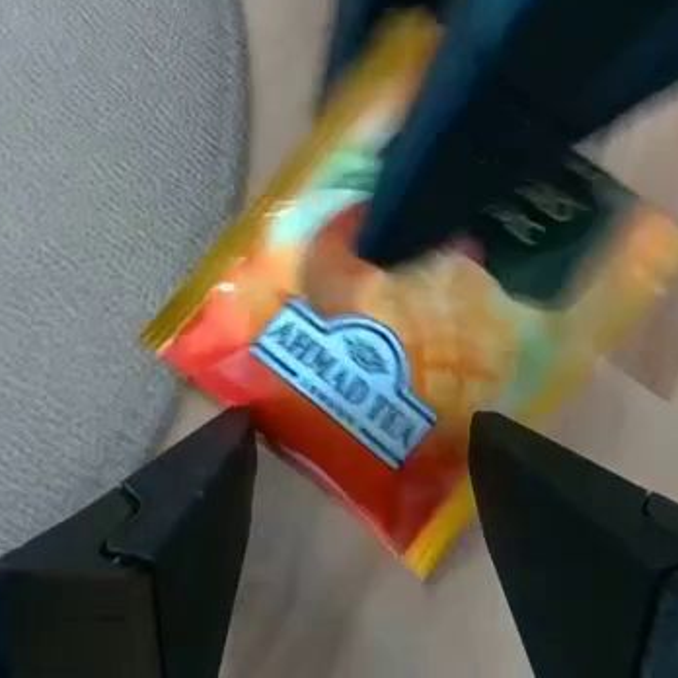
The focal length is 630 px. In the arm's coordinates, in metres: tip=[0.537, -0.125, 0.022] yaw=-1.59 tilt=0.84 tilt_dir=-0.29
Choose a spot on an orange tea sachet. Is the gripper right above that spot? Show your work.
Orange tea sachet: at (417, 357)
Spot straight below the gripper: (374, 442)
Gap right in the picture ≈ 0.004 m
Gap up in the picture ≈ 0.011 m
Picture right, in the arm's axes = (cos(yaw), sin(yaw)) = (cos(-1.59), sin(-1.59)) = (-0.019, -1.000)
Picture up, in the arm's axes = (-sin(yaw), cos(yaw)) = (1.000, -0.019)
Move = gap right · picture right + gap up · picture up = 0.004 · (-0.019, -1.000) + 0.011 · (1.000, -0.019) = (0.011, -0.004) m
Goal = tip + move = (0.537, -0.125) + (0.011, -0.004) = (0.548, -0.129) m
Length of the move = √(0.011² + (-0.004)²) = 0.012 m
Lined up (within 0.02 m)? 0.012 < 0.02, so yes
